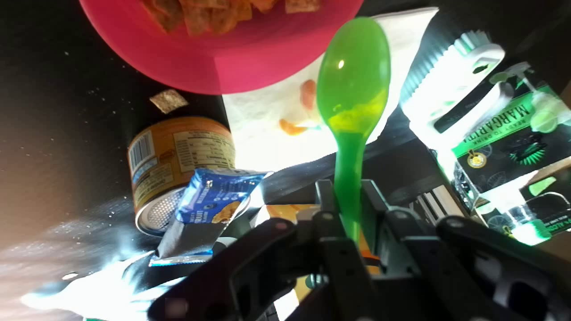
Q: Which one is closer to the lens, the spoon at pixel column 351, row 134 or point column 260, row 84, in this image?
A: spoon at pixel column 351, row 134
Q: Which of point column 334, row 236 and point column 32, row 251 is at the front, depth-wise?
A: point column 334, row 236
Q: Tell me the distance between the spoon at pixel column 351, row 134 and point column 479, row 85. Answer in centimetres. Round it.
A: 23
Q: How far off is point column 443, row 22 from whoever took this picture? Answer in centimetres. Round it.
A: 26
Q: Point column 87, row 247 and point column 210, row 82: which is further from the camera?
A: point column 87, row 247
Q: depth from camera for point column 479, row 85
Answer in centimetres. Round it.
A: 31
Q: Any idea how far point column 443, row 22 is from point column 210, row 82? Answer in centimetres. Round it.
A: 19
